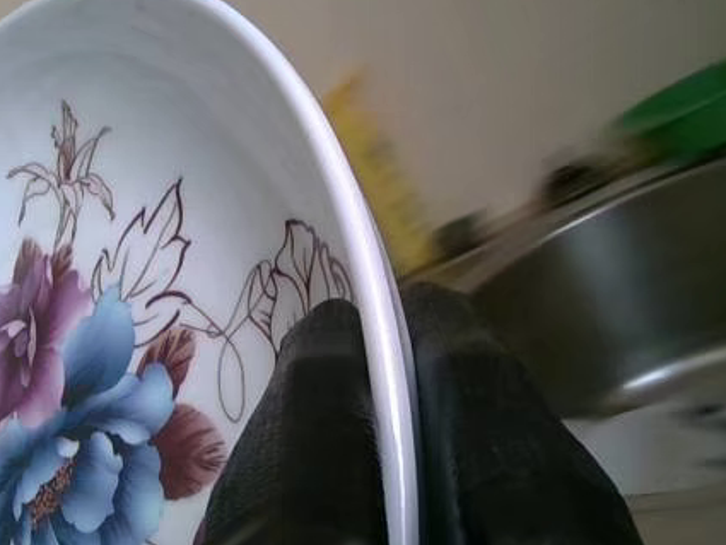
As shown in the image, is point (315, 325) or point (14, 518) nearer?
point (315, 325)

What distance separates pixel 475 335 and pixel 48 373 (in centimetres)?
10.7

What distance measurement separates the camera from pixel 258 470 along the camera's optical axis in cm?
6.2

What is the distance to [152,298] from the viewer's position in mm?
132

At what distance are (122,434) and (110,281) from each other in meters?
0.033

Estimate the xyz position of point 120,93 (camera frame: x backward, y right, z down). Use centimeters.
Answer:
(-13.7, -4.9, -3.6)

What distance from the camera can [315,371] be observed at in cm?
7.1

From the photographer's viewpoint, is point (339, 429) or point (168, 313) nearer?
point (339, 429)

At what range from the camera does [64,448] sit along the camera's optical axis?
134 mm

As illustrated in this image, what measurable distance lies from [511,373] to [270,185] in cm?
5.7

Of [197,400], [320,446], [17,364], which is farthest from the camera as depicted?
[17,364]

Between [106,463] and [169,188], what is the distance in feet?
0.176

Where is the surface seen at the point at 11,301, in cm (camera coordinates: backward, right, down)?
(-16.0, -8.4, 0.7)

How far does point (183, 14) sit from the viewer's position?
0.107 meters

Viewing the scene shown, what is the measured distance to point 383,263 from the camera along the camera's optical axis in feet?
0.252

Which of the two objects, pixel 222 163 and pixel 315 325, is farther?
pixel 222 163

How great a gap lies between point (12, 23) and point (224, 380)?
8.5cm

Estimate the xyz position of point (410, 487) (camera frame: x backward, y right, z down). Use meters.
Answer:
(-0.067, 0.005, 0.021)

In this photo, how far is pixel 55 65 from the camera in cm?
14.1

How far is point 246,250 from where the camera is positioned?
0.390 ft

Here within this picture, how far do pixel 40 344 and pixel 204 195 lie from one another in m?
0.056

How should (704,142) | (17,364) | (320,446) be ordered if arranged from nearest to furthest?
(320,446)
(17,364)
(704,142)

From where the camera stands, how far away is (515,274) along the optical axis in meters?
0.604
